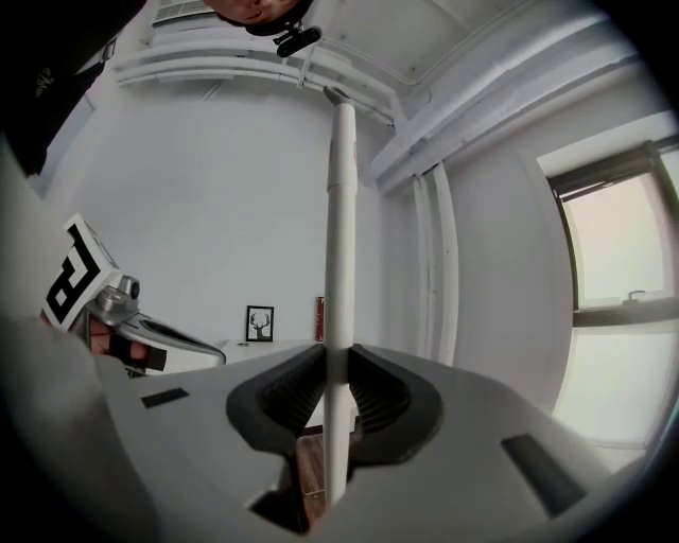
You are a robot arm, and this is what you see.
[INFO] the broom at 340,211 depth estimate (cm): 10.8
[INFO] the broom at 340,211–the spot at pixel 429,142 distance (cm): 120.1
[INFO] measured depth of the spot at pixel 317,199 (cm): 106.4
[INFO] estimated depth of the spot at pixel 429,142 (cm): 80.8
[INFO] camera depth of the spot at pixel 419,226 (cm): 103.5
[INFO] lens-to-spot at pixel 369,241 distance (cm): 120.3
